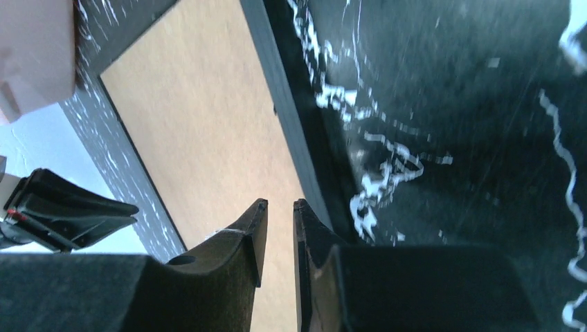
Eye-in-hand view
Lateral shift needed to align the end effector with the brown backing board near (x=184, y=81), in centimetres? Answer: left 7.0 centimetres
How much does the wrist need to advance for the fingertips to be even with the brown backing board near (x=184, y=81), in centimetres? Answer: 10.7 centimetres
